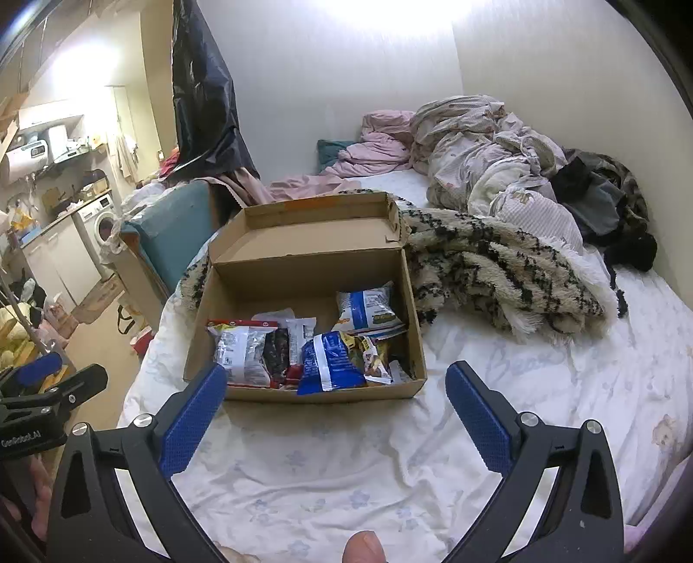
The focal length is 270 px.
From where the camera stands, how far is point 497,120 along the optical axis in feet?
2.77

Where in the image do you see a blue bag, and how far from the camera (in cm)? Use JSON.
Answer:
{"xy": [328, 364], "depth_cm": 26.7}

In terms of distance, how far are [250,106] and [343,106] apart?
23.46 inches

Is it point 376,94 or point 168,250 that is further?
point 376,94

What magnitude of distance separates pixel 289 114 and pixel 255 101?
0.811ft

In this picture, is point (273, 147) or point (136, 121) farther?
point (136, 121)

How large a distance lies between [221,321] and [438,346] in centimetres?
32.3

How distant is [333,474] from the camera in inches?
9.79

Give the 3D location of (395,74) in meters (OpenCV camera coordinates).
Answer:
(0.379, -1.363, 1.270)

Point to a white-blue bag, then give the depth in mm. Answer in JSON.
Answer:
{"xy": [368, 310], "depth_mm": 341}

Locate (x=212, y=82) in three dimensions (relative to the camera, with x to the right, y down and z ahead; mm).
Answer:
(-503, -840, 763)

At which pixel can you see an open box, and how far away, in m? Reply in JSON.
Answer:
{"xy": [299, 392], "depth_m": 0.255}

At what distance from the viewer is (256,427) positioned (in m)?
0.31

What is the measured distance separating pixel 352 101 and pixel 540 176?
1.27m

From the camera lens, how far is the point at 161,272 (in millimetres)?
577

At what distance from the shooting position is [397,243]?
364 mm

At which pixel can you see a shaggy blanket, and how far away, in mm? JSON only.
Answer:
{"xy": [497, 269], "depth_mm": 352}

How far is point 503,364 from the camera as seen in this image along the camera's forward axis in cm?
30.9

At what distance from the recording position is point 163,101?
3.852 feet

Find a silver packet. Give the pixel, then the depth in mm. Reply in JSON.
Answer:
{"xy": [243, 354], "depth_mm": 315}

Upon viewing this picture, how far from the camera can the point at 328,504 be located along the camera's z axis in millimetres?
218

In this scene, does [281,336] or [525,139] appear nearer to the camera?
[281,336]
